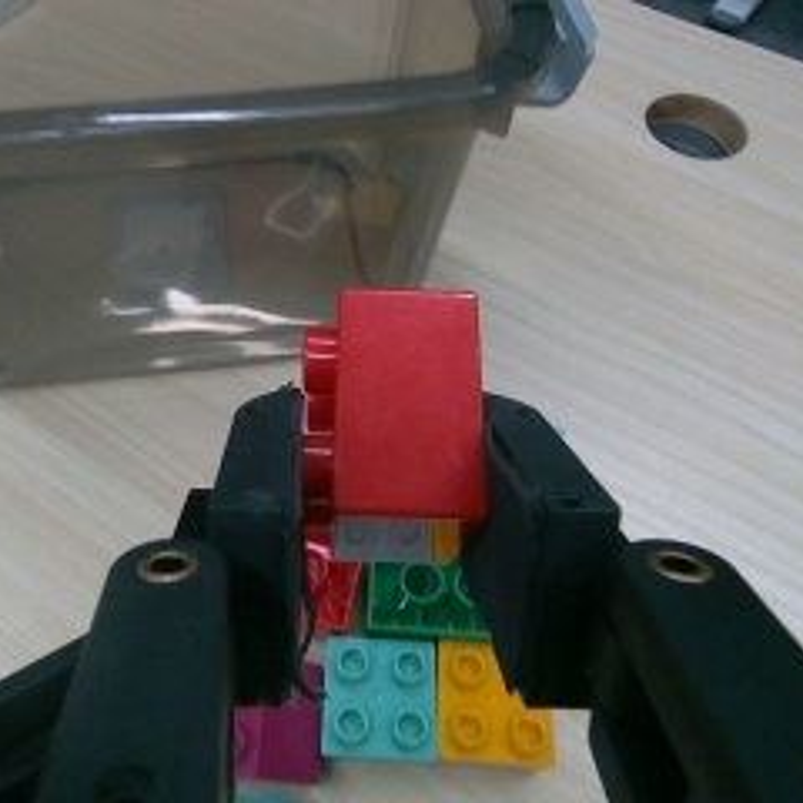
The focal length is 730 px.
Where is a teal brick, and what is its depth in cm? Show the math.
Pixel: (376, 710)
Edges: (378, 756), (384, 639)
Size in the image = sqrt((384 - 378)^2 + (756 - 639)^2) = 117 px
Physical size ≈ 3.1 cm
Distance = focal length * physical size / size in the image = 730 * 3.1 / 117 = 19.3 cm
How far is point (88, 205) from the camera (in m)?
0.19
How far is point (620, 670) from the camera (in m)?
0.07
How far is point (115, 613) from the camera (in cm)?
6.2
